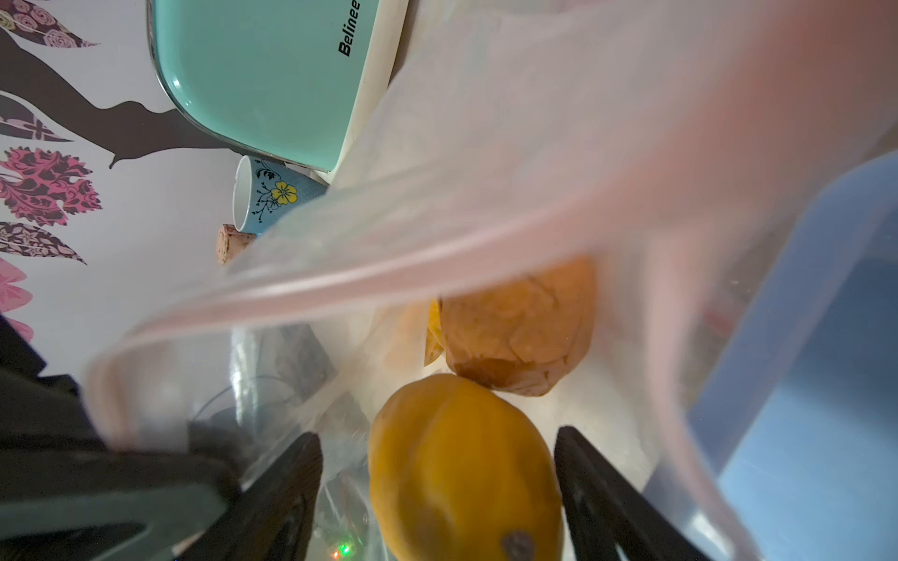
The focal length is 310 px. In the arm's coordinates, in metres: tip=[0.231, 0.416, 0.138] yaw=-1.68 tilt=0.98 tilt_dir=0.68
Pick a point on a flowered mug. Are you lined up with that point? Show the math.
Flowered mug: at (271, 194)
Spot straight below the gripper: (440, 449)
Error right in the image ~ -0.292 m
Error up in the image ~ 0.165 m
Image right, in the arm's axes = (cos(yaw), sin(yaw)) = (cos(-1.68), sin(-1.68)) = (-0.109, -0.994)
Image up, in the arm's axes = (-sin(yaw), cos(yaw)) = (0.994, -0.109)
Move = error right * image right + error up * image up = -0.292 * (-0.109, -0.994) + 0.165 * (0.994, -0.109) = (0.196, 0.272) m
Target = tip + move = (0.231, 0.416) + (0.196, 0.272) = (0.427, 0.688) m
Distance to move = sqrt(0.196**2 + 0.272**2) = 0.335 m
Lined up (within 0.02 m)? 0.335 >= 0.02, so no
